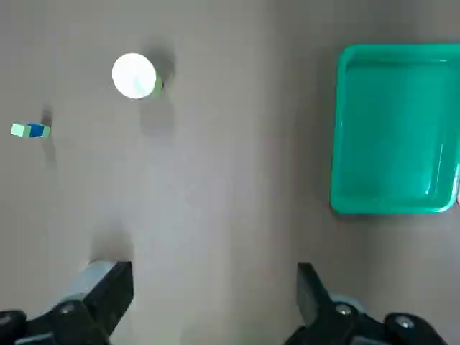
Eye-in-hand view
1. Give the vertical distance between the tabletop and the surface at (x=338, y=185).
2.4 centimetres
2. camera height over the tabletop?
58.6 centimetres
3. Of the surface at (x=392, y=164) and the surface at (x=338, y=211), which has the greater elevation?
the surface at (x=338, y=211)
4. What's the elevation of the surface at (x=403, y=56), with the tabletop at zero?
1.8 centimetres
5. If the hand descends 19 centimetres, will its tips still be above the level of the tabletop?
yep
